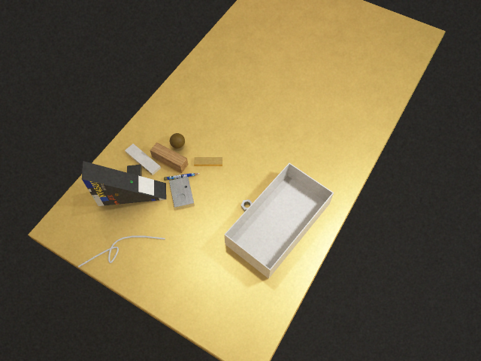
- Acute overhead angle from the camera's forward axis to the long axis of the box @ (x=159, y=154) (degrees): 59
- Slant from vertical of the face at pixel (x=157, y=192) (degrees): 52
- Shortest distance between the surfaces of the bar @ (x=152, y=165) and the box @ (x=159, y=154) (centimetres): 0.8
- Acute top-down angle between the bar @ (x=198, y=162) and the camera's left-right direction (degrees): 0
